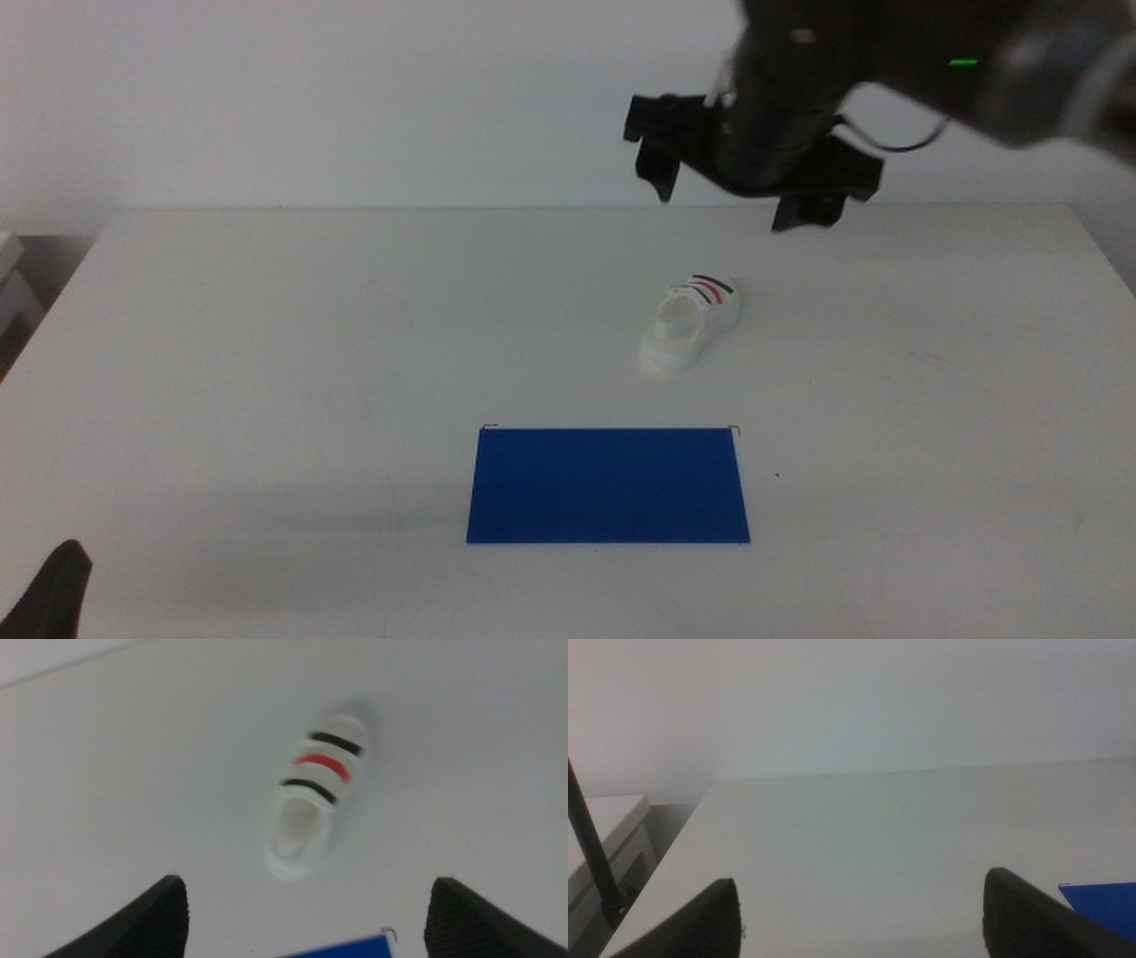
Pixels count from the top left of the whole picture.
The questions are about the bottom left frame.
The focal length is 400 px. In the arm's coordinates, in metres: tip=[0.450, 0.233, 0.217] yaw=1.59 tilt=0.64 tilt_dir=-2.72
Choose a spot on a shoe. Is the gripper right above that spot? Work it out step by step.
Shoe: at (312, 809)
Going straight down, the gripper lands at: (364, 897)
Error right in the picture ≈ -0.033 m
Error up in the picture ≈ 0.062 m
Picture right, in the arm's axes = (cos(yaw), sin(yaw)) = (cos(1.59), sin(1.59)) = (-0.019, 1.000)
Picture up, in the arm's axes = (-sin(yaw), cos(yaw)) = (-1.000, -0.019)
Move = error right · picture right + error up · picture up = -0.033 · (-0.019, 1.000) + 0.062 · (-1.000, -0.019) = (-0.061, -0.034) m
Goal = tip + move = (0.450, 0.233) + (-0.061, -0.034) = (0.389, 0.199) m
Length of the move = √((-0.061)² + (-0.034)²) = 0.070 m
Lined up (within 0.02 m)? 0.070 ≥ 0.02, so no
